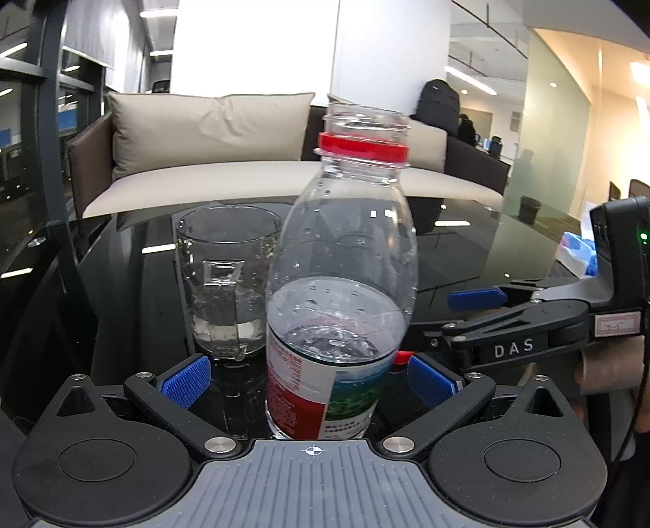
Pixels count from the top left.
Between pixel <136, 362> and pixel <527, 167>, the one more in the foreground is pixel <136, 362>.
Straight-line distance, pixel <501, 111> to pixel <372, 369>: 541.7 cm.
For pixel <372, 369> versus pixel <261, 76>, closer to the camera is pixel <372, 369>.
Seen from the camera, pixel <501, 111> lies at a depth of 361.0 cm.
For pixel <117, 433> versus pixel <375, 114>, the deeper object is pixel <375, 114>.
